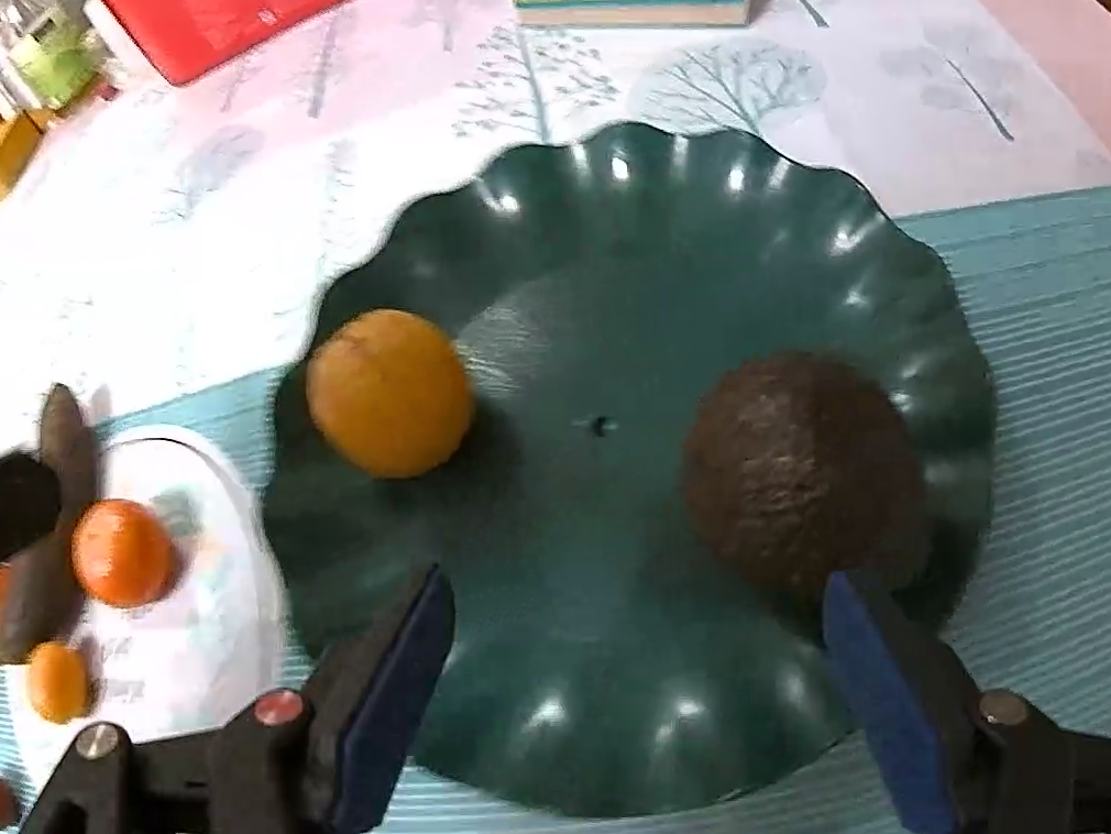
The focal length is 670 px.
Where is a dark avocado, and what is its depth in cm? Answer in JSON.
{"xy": [802, 473], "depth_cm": 15.0}
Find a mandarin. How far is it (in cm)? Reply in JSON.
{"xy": [123, 551], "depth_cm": 19.5}
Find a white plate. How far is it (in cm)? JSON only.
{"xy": [218, 518], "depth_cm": 22.9}
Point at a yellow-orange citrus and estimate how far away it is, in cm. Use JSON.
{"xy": [388, 393], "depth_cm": 18.5}
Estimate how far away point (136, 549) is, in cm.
19.9
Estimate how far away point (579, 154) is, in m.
0.252
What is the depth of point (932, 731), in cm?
6.9
